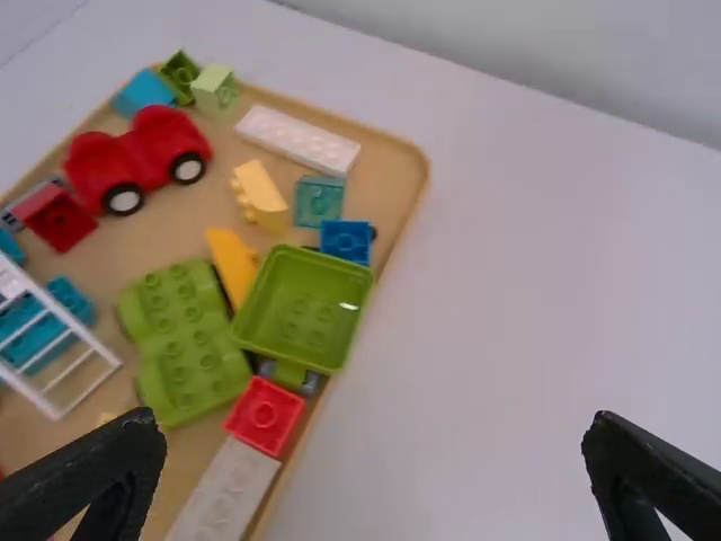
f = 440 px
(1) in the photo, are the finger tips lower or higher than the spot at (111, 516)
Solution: In the photo, the finger tips appear higher than the spot at (111, 516).
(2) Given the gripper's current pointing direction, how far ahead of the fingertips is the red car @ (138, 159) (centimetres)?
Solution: Close to 25.0 cm.
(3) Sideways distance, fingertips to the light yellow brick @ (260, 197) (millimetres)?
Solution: About 73 mm left.
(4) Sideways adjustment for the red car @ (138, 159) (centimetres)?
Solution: Probably 16.8 cm left.
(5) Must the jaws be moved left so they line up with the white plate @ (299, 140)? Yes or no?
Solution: yes
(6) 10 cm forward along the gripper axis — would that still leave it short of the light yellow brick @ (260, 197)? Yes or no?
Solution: yes
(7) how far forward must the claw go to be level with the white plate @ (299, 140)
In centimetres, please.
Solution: The white plate @ (299, 140) is 28.7 cm ahead.
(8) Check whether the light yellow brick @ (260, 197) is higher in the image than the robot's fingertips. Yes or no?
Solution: Yes.
